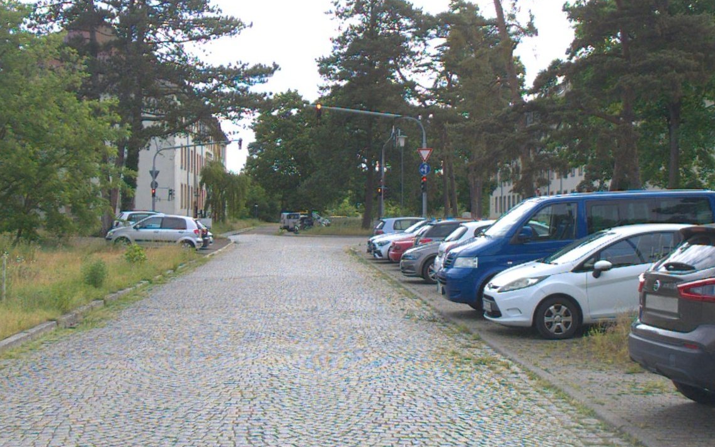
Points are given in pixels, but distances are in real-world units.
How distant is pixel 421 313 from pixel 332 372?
7.72 meters

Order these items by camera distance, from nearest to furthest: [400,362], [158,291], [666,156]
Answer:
1. [400,362]
2. [158,291]
3. [666,156]

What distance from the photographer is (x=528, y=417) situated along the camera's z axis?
841cm

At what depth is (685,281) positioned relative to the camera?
8.02 metres

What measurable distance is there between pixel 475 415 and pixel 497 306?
645 centimetres

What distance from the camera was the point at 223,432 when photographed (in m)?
7.33

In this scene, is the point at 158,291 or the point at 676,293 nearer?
the point at 676,293

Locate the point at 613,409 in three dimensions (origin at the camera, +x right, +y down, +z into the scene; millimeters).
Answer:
(2185, 1514, 8836)

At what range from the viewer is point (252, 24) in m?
61.2

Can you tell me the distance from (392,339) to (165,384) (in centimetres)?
482

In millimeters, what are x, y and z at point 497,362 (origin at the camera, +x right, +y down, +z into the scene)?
(1614, 1525, 11830)

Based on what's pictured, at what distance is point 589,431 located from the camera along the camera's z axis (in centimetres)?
800

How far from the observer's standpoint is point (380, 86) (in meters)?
78.6

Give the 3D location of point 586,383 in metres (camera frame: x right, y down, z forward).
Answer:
(2.25, 1.51, 10.19)

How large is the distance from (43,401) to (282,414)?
2.25 metres

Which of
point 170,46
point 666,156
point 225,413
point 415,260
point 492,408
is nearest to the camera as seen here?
point 225,413

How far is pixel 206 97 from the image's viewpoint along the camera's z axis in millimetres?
59977

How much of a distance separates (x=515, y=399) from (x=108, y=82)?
2189 inches

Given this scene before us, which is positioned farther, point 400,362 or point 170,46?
point 170,46

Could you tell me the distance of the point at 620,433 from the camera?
26.2 feet

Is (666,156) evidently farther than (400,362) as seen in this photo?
Yes

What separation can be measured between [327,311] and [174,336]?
14.1 ft

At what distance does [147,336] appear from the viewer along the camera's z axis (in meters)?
13.3
